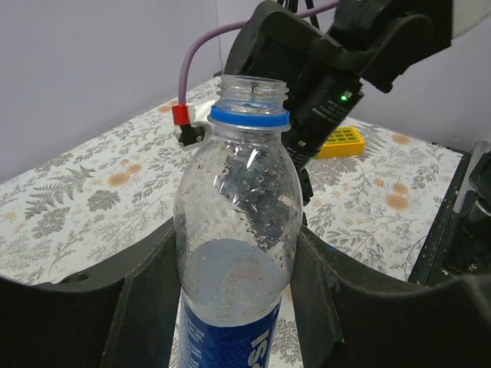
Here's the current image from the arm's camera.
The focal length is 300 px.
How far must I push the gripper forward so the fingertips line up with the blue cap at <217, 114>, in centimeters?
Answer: Around 0.8 centimeters to go.
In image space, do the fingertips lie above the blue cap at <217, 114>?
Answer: No.
